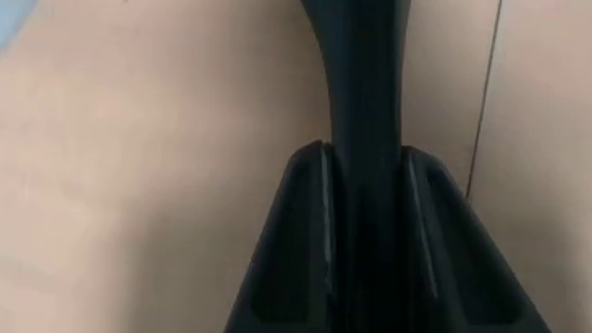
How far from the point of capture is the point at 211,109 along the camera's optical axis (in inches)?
6.37

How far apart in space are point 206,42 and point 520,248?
114 millimetres

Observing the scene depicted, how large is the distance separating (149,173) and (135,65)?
0.123 ft

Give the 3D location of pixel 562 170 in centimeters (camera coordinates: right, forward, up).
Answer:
(8.1, 15.5, -0.1)

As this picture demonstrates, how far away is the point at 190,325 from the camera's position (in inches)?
5.31

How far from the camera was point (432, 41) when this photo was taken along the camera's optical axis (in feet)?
0.57

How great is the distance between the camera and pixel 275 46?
0.17 m

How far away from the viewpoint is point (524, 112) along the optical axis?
0.538ft

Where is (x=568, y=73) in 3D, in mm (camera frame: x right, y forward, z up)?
(90, 170, 31)

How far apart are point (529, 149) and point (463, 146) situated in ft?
0.07

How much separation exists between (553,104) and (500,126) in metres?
0.02

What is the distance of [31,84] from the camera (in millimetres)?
164

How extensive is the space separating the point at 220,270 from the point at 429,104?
81mm

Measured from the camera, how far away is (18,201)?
0.15m

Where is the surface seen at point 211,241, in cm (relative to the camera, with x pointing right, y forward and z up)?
(-2.3, 14.4, -2.0)

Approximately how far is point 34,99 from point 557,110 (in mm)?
161

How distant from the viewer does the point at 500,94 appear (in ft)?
0.55

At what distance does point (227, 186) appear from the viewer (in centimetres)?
15.1
